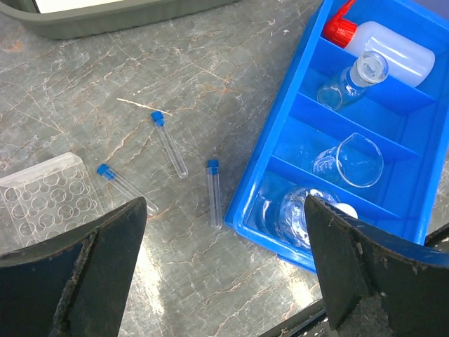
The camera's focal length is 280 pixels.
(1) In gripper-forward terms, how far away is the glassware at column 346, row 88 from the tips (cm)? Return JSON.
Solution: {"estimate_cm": 20.6}
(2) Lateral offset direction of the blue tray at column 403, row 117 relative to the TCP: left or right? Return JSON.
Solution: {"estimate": "right"}
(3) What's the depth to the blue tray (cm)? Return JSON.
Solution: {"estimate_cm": 39.6}
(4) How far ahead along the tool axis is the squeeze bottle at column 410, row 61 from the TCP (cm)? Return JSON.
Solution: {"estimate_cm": 25.7}
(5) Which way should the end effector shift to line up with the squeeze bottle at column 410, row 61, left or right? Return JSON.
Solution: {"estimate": "right"}
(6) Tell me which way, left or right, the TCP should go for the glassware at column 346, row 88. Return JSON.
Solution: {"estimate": "right"}
